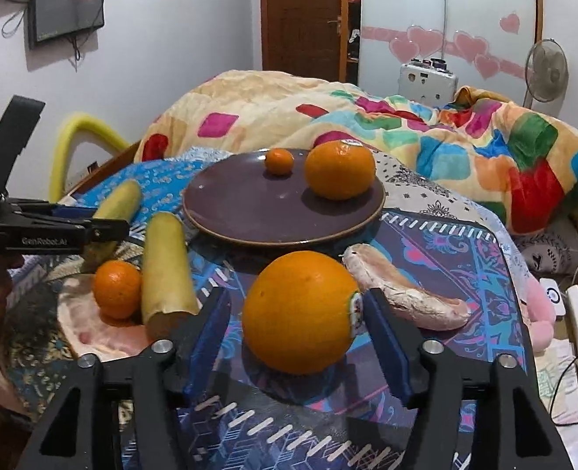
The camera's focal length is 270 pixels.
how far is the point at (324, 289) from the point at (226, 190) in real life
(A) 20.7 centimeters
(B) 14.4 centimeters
(A)
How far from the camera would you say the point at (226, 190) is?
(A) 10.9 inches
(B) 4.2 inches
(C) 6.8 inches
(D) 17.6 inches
(A)
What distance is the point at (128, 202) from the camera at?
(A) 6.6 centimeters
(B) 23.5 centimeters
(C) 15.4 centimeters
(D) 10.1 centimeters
(B)
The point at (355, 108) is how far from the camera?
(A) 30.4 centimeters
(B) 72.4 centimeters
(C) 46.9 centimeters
(B)
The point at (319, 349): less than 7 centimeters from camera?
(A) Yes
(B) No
(B)
